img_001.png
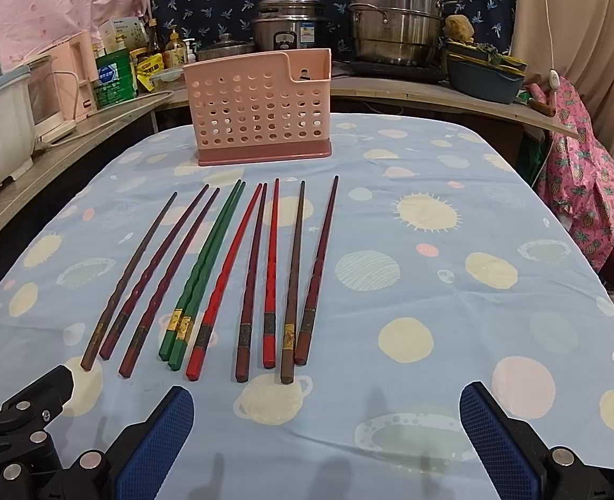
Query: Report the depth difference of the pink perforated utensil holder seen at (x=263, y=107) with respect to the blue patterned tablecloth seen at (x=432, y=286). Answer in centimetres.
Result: 15.8
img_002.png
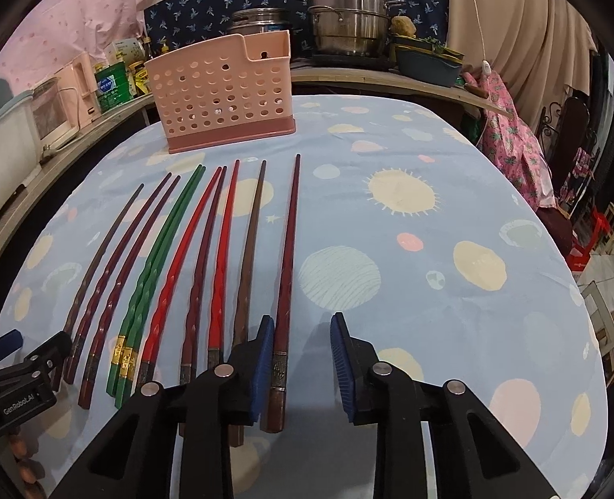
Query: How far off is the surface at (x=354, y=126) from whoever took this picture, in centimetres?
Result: 31.3
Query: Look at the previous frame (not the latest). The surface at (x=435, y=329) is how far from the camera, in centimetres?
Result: 20.1
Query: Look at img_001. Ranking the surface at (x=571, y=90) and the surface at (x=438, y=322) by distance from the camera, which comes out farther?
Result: surface at (x=571, y=90)
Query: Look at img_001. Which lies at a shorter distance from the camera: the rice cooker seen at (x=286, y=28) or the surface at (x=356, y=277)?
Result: surface at (x=356, y=277)
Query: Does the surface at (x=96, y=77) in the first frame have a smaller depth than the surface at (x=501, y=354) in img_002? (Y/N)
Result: N
